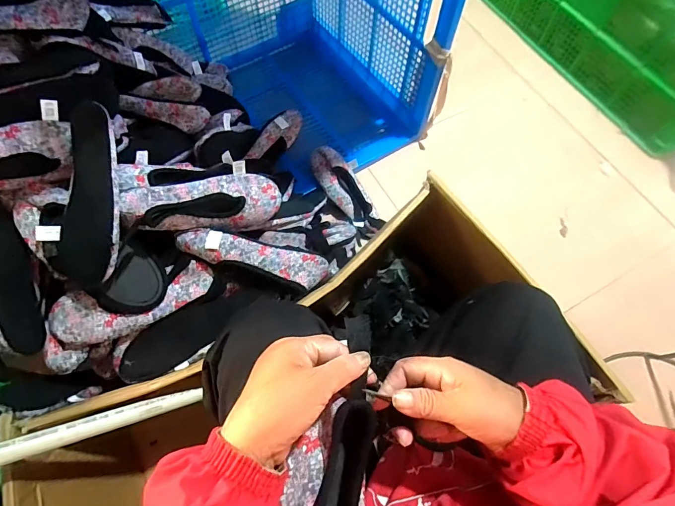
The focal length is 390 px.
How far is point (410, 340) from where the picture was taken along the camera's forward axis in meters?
0.778

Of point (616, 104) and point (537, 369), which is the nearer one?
point (537, 369)

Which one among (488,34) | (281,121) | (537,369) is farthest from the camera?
(488,34)

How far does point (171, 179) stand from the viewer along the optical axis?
0.659m

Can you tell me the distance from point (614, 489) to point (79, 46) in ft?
3.174

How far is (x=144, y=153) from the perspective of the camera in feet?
2.153

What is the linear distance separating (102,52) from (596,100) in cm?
138.1

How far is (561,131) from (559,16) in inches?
15.47

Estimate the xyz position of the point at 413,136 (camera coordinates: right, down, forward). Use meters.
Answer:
(0.215, -0.331, 1.101)

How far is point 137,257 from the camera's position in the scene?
608 mm

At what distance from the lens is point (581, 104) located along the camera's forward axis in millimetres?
1265

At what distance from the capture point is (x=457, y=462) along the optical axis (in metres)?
0.416

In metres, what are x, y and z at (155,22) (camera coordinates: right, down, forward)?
(-0.424, -0.538, 0.903)

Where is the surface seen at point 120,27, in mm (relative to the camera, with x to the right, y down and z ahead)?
(-485, -505, 865)

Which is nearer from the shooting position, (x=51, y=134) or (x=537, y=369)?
(x=537, y=369)

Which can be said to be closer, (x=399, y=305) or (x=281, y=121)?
(x=399, y=305)

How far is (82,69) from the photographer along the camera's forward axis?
63.0cm

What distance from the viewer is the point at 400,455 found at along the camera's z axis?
401 mm

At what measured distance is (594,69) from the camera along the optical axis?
121.8cm

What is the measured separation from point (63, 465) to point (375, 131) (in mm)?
977

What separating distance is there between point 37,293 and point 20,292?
0.030 meters

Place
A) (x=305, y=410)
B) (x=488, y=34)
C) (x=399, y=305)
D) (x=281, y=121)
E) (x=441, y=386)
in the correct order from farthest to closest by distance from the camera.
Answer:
(x=488, y=34)
(x=281, y=121)
(x=399, y=305)
(x=441, y=386)
(x=305, y=410)

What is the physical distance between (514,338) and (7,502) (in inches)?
25.48
